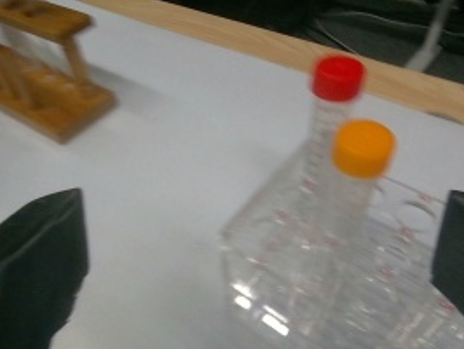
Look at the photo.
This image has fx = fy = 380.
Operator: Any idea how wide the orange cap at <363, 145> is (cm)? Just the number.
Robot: 1.9
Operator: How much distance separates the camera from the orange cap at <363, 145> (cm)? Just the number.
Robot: 12.9
